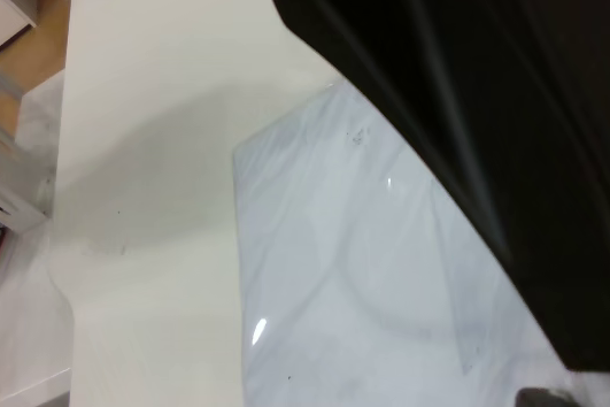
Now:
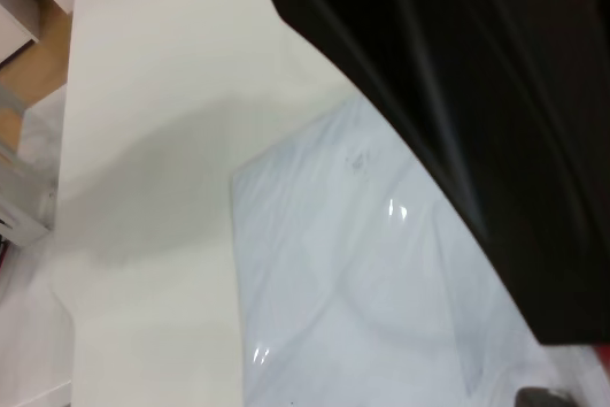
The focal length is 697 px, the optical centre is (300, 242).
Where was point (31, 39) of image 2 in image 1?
[29, 24]
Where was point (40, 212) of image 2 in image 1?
[38, 198]
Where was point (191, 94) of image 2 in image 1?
[193, 81]
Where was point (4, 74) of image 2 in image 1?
[1, 58]
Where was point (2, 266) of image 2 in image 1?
[0, 252]
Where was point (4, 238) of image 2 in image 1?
[1, 225]
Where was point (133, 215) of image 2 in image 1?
[134, 204]
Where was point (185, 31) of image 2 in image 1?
[187, 16]
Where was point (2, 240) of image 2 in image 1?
[0, 227]
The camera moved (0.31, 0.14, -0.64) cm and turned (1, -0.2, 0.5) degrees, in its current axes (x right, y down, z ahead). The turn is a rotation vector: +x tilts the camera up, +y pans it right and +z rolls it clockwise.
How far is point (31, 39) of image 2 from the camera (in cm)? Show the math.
In image 1: (29, 24)
Lens distortion: small
Corrected for the turn = (29, 24) rotated by (-1, 0.2, -0.5) degrees = (31, 40)
Disparity in y = 40 - 39 = 1 px, too small to triangulate
Estimated depth: about 255.8 cm
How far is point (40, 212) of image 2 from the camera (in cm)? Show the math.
In image 1: (38, 198)
Lens distortion: small
Corrected for the turn = (38, 198) rotated by (-1, 0.2, -0.5) degrees = (41, 213)
Disparity in x = 41 - 40 = 1 px, too small to triangulate
Estimated depth: about 109.2 cm
